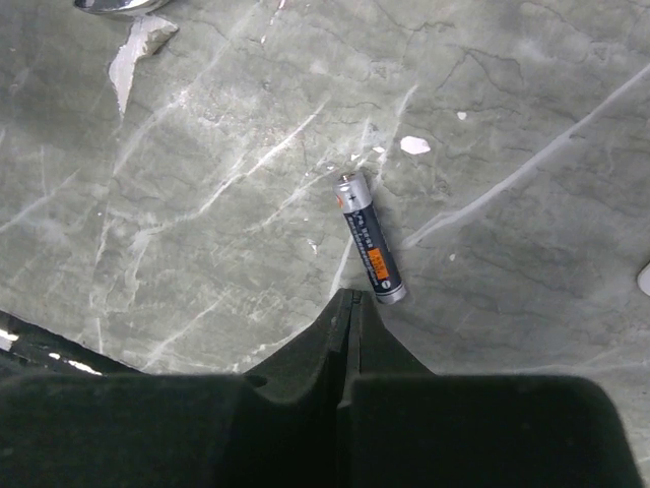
How far back from the spot at (306, 367) is the battery at (370, 237) along the optical axis (centimetres)?
5
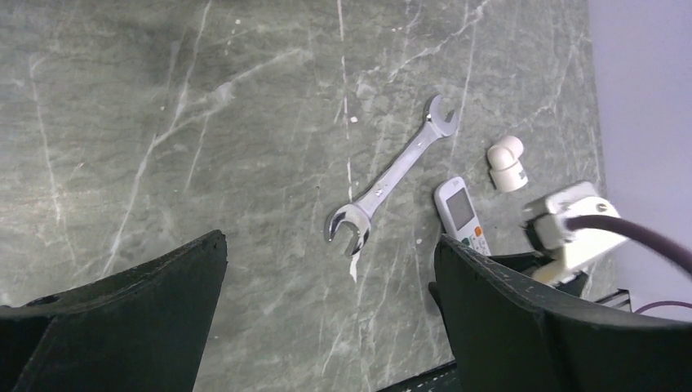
How far back from the spot at (41, 79) is the spot at (232, 79) along the optical axis (centimetres)?
7
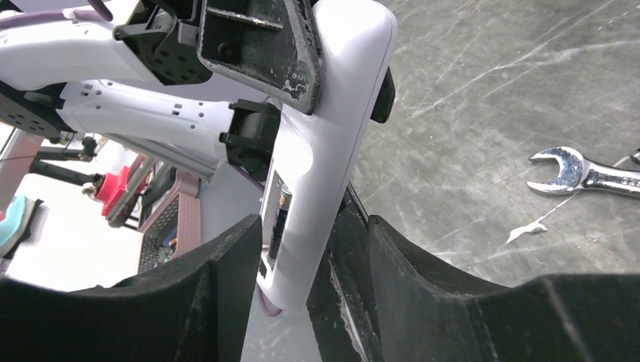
How far back from the silver wrench at (581, 170) is the spot at (430, 124) along the optical axis (centimetres)?
13
